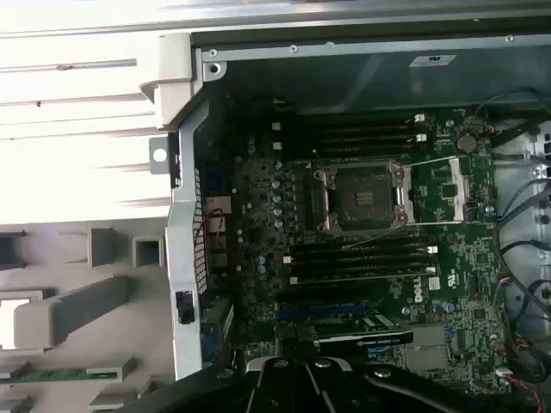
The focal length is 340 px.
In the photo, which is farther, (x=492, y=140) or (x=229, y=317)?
(x=492, y=140)

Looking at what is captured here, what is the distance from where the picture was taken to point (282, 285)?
355 mm

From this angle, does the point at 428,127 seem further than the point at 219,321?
Yes

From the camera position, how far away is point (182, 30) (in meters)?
0.380

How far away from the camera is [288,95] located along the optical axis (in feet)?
0.986

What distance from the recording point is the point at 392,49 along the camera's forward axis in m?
0.214

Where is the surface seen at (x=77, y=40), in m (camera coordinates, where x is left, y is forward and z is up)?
(0.221, 0.377, 0.190)

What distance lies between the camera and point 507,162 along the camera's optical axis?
381 mm

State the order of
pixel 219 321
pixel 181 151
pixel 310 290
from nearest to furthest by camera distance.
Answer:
1. pixel 181 151
2. pixel 219 321
3. pixel 310 290

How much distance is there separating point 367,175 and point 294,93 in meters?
0.122

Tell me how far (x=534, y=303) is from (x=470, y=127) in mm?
200

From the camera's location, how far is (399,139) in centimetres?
36.1

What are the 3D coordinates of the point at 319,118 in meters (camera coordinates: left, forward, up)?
(-0.047, 0.363, 0.099)

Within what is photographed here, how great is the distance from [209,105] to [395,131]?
220 mm

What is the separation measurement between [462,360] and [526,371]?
0.067 m

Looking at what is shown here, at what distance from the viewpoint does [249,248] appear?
355 mm

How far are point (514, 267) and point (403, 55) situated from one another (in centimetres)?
28.1

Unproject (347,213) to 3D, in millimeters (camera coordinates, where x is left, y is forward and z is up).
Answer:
(-75, 357, -3)

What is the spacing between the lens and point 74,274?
0.360 m

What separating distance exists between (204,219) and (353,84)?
0.180 meters

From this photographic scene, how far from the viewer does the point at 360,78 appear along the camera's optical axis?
0.916 feet

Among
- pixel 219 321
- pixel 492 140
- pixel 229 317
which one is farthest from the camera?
pixel 492 140

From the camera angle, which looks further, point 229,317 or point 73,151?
point 73,151
